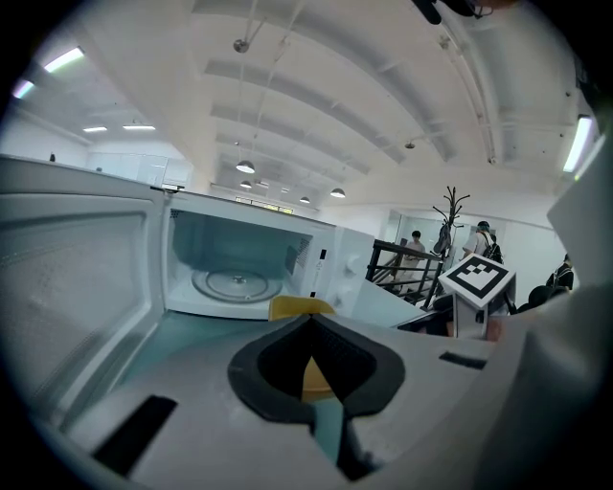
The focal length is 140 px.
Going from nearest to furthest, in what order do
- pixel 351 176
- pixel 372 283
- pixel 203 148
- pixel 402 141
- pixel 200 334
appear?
pixel 200 334, pixel 372 283, pixel 402 141, pixel 203 148, pixel 351 176

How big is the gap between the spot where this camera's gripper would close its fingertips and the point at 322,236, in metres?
0.211

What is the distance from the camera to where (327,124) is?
9.932 feet

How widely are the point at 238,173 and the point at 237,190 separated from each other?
673 millimetres

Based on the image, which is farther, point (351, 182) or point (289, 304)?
point (351, 182)

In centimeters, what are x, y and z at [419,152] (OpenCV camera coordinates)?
(290.9, -243.4, 291.9)

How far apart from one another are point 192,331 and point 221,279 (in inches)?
6.59

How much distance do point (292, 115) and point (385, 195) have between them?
3577mm

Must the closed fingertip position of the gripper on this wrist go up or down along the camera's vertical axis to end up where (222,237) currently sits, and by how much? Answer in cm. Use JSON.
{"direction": "up", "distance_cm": 7.6}

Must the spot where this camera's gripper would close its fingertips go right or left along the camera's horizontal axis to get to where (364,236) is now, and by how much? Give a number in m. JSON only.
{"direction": "right", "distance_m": 0.113}

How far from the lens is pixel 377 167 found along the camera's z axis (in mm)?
4350

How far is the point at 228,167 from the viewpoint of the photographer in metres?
4.744

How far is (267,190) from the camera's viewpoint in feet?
18.052

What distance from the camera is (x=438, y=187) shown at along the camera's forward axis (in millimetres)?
2985

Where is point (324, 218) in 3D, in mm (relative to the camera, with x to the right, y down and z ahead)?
(636, -1081, 6039)

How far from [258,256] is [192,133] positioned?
13.477 feet

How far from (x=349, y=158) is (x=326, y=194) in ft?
6.181

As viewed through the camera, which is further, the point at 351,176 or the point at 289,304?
the point at 351,176

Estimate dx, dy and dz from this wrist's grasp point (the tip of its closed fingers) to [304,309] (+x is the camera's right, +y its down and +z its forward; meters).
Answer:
(-0.017, 0.063, 0.135)

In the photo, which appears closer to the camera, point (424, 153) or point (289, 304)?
point (289, 304)

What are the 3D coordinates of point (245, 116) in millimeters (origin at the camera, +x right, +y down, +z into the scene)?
(-1626, -3292, 2827)

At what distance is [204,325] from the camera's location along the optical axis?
0.232 m

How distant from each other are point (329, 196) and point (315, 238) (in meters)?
5.954

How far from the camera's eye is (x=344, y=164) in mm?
4465

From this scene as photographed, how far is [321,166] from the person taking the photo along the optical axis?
4.897m

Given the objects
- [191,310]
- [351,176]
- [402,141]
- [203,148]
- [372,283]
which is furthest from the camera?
[351,176]

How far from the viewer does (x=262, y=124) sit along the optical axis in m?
3.117
